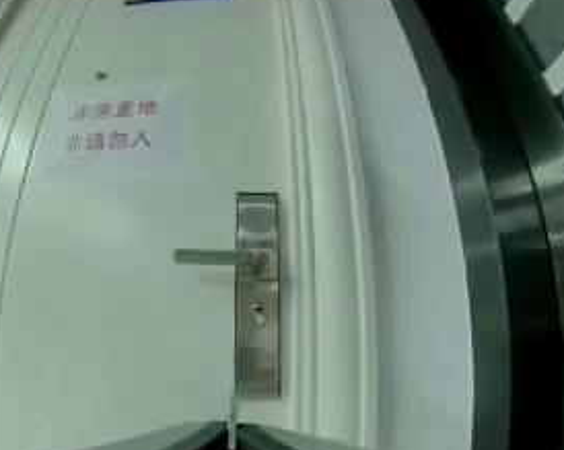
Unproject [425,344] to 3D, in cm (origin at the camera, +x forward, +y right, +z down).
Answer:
(45.4, 22.9, 18.0)

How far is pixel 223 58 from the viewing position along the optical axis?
64.1 cm

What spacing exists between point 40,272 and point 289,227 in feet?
1.461

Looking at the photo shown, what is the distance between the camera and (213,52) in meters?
0.646

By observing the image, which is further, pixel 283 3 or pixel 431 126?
pixel 283 3

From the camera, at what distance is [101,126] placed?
0.553 metres

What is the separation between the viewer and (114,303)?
0.446m

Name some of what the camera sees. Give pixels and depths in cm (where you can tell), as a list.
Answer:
- keyhole (256, 315): 46.1 cm
- key (231, 414)
- handle (208, 257): 42.3 cm

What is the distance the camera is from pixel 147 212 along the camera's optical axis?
0.504 metres

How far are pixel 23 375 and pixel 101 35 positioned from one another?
783 millimetres

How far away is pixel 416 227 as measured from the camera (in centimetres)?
52.1

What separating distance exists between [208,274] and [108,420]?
29.0 centimetres

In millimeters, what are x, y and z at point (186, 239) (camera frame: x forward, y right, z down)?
(496, -157, 22)

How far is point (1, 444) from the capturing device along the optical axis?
325mm

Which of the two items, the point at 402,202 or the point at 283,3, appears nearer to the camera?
the point at 402,202

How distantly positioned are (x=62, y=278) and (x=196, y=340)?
0.853 feet

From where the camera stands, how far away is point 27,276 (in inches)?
17.25

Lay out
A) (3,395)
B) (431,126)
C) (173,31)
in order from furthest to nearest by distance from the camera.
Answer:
(173,31) > (431,126) > (3,395)
